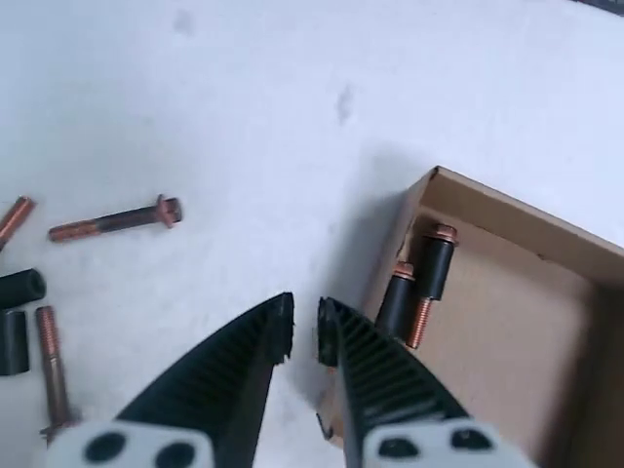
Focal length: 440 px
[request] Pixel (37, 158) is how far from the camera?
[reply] Around 9 in.
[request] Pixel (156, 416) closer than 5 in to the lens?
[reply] yep
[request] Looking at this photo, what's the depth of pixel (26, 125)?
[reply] That's 9 in.
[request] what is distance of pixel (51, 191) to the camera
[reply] Maybe 9 in.
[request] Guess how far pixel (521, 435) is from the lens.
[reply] 10 in.
